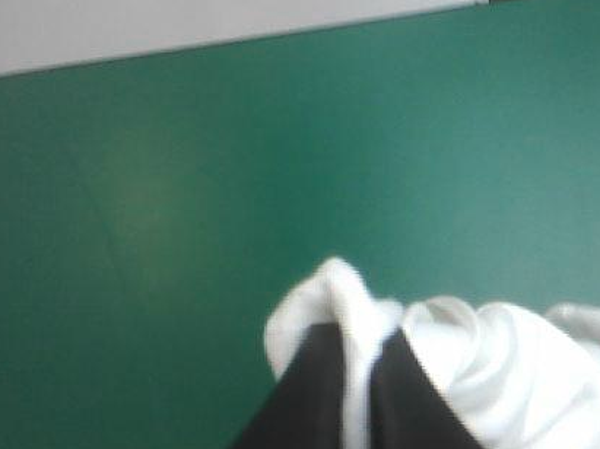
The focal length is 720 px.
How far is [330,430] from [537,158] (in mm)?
341

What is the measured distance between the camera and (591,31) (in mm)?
416

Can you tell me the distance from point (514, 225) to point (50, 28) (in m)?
1.441

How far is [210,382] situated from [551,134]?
23.0 cm

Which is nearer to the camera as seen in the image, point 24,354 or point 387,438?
point 387,438

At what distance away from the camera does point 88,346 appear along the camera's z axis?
1.326 feet

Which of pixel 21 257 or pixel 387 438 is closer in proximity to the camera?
pixel 387 438

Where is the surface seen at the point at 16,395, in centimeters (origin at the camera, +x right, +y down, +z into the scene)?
(-14.8, 9.0, 40.1)

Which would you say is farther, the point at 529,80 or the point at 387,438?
the point at 529,80

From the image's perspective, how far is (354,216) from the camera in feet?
1.324

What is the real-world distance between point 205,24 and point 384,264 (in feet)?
4.076

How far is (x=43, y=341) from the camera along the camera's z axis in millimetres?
410

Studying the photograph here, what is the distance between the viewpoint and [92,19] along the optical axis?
158.3 cm

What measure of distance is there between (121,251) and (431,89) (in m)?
0.203

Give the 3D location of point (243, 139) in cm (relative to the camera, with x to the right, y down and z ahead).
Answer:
(-3.4, -5.2, 43.6)

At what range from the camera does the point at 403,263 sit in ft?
1.273

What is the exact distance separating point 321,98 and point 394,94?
4.4 centimetres

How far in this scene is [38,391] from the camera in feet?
1.312

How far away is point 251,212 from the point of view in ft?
1.367

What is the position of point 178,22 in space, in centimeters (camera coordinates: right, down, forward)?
(-25.6, -43.0, 153.6)

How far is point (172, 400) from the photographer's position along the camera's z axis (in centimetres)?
38.4
